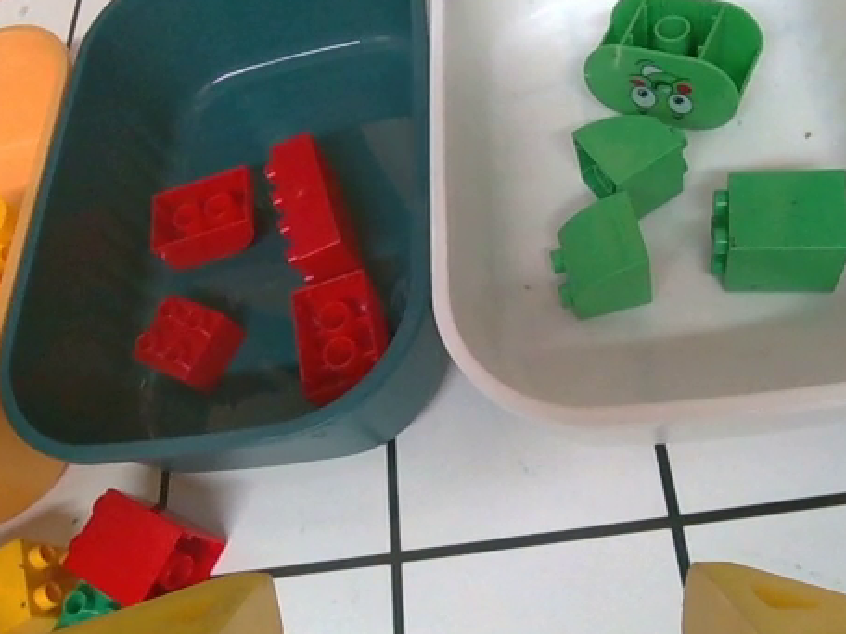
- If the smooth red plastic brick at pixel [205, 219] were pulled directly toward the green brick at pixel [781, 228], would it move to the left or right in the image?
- Right.
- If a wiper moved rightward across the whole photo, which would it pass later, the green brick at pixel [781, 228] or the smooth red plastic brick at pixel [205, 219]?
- The green brick.
